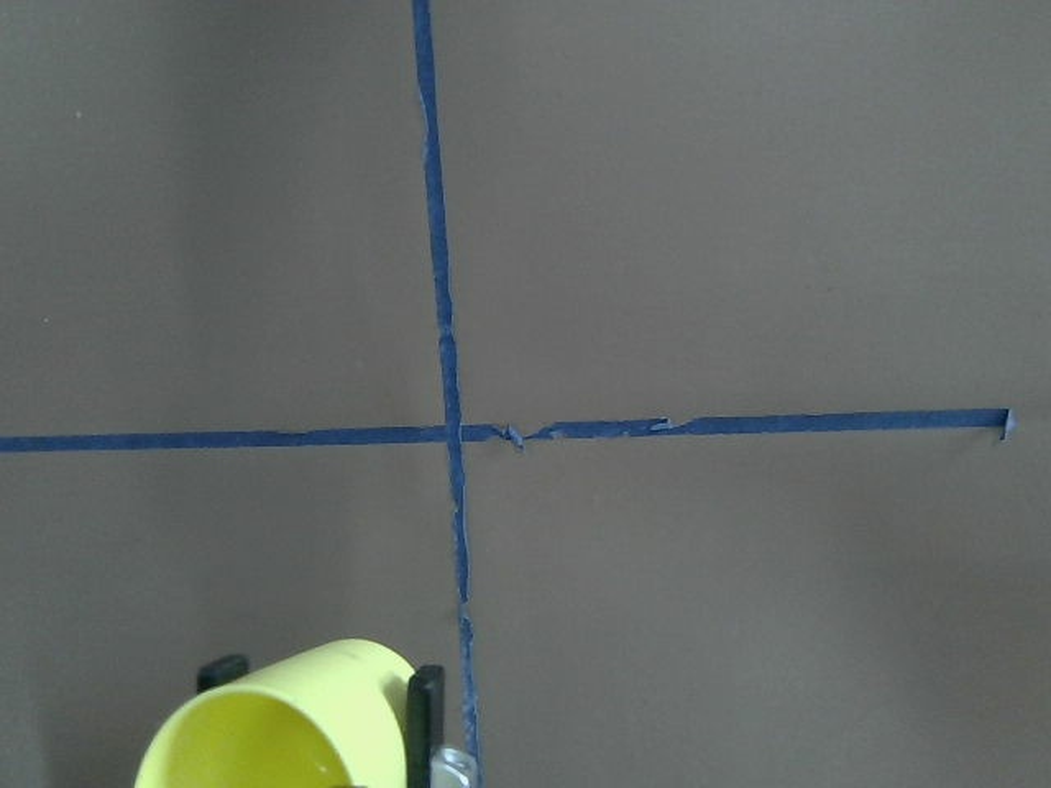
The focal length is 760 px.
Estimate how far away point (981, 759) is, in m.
0.43
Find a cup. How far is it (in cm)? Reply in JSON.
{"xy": [278, 723], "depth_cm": 26.4}
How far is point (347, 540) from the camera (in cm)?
46.4
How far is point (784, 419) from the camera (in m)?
0.42
